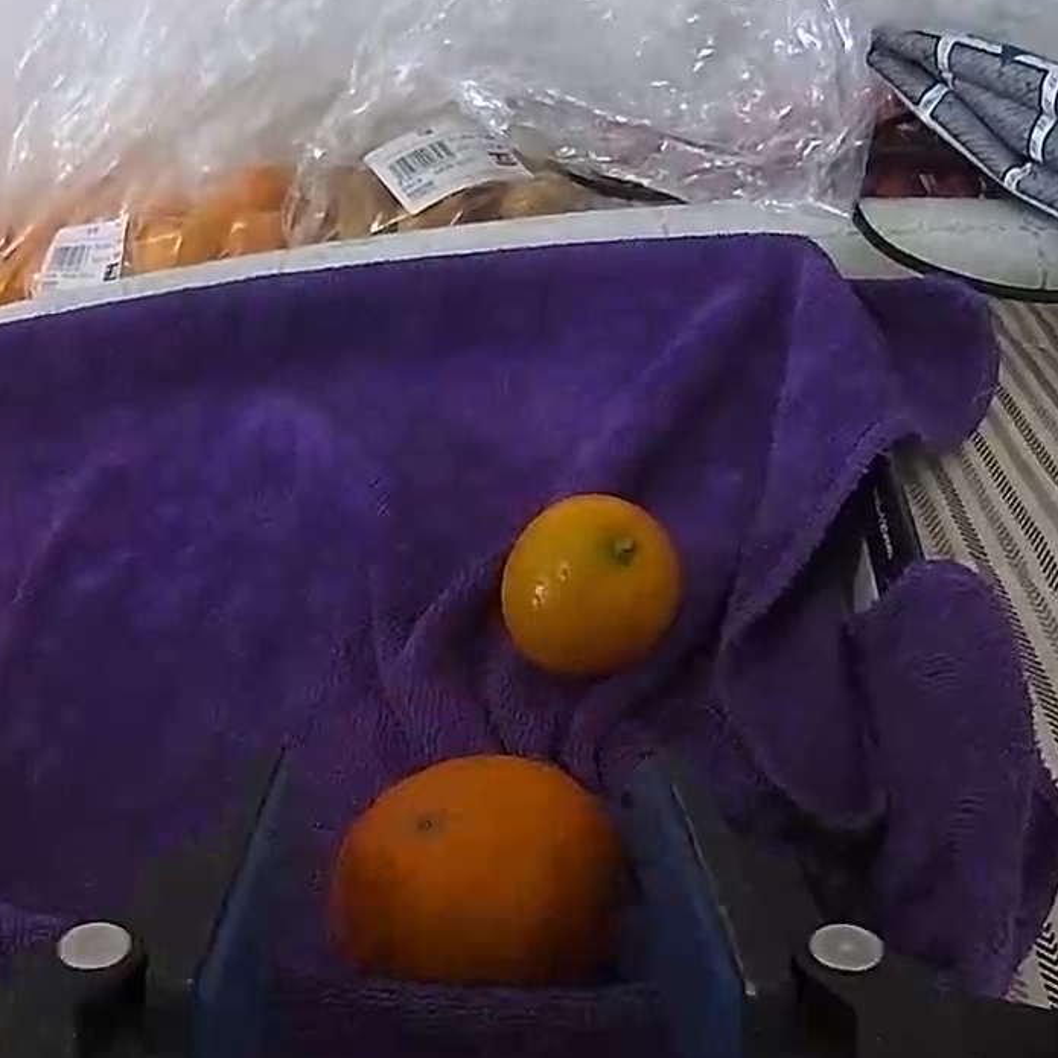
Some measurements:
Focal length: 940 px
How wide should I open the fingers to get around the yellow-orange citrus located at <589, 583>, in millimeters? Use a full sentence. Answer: The width of the yellow-orange citrus located at <589, 583> is 33 mm.
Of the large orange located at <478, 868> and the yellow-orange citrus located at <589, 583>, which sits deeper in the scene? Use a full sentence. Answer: Comparing the large orange located at <478, 868> with the yellow-orange citrus located at <589, 583>, the object at greater depth is the yellow-orange citrus.
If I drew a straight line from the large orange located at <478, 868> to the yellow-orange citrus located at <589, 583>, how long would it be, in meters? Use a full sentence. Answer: A string stretched from the large orange located at <478, 868> to the yellow-orange citrus located at <589, 583> would measure 0.061 m.
